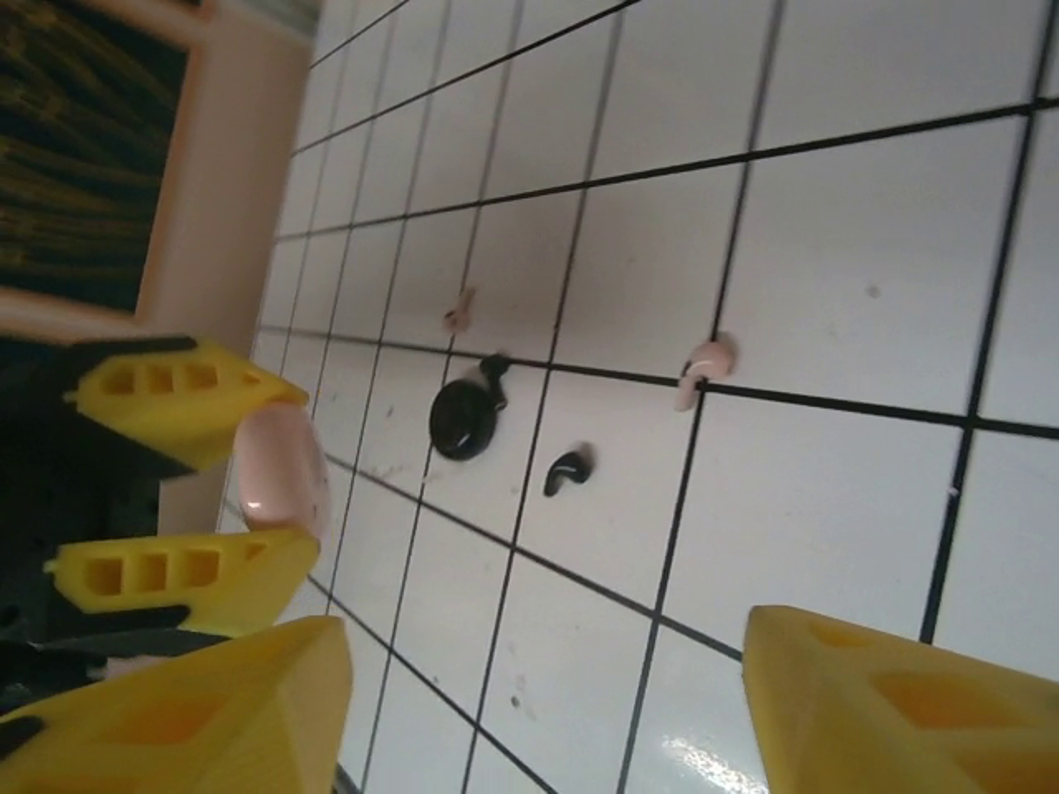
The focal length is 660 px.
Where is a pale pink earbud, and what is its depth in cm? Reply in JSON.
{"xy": [712, 363], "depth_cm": 26.7}
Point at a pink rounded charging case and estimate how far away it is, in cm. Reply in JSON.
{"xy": [282, 467], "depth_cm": 19.0}
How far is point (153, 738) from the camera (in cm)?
6.7
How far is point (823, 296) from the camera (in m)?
0.244
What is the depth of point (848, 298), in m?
0.237
